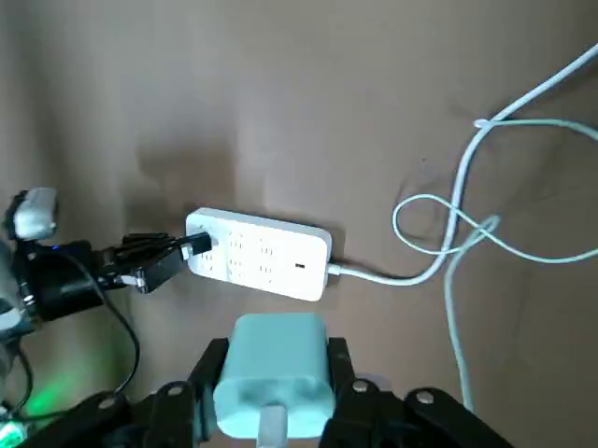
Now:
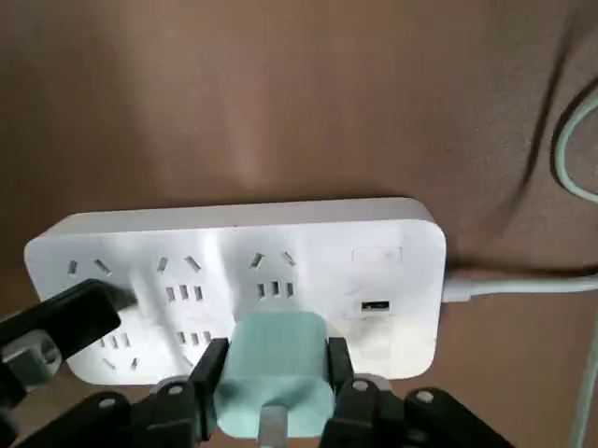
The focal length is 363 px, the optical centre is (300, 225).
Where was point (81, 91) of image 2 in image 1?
[218, 167]
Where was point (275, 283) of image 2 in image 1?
[266, 248]
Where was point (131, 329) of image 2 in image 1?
[214, 254]
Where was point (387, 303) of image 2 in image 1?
[304, 266]
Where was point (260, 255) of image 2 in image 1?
[263, 237]
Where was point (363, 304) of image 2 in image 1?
[296, 264]
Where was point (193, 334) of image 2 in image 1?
[235, 261]
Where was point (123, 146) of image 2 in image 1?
[227, 187]
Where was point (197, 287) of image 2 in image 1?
[240, 243]
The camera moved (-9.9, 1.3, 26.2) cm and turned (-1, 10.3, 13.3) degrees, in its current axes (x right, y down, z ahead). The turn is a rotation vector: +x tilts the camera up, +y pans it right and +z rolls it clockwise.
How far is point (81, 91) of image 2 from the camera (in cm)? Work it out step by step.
Same point in image 1: (218, 167)
Lens distortion: small
Corrected for the turn = (218, 167) rotated by (1, -10.3, -13.3) degrees = (133, 186)
Shift in y = 186 − 91 = 95 px
Pixels from centre = 186 − 225 = -39 px
Depth = (focal length × move down − pixels from centre × move ahead) ÷ shift = (363 × 1.3 − (-39) × 26.2) ÷ 95 = (471.9 − (-1021.8)) ÷ 95 = 1493.7 ÷ 95 = 15.7 cm
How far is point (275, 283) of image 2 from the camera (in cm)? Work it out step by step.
Same point in image 1: (266, 248)
Lens distortion: small
Corrected for the turn = (266, 248) rotated by (1, -10.3, -13.3) degrees = (205, 257)
Shift in x = 205 − 275 = -70 px
Pixels from centre = 205 − 300 = -95 px
Depth = (focal length × move right − pixels from centre × move ahead) ÷ shift = (363 × (-9.9) − (-95) × 26.2) ÷ (-70) = (-3593.7 − (-2489)) ÷ (-70) = -1104.7 ÷ (-70) = 15.8 cm
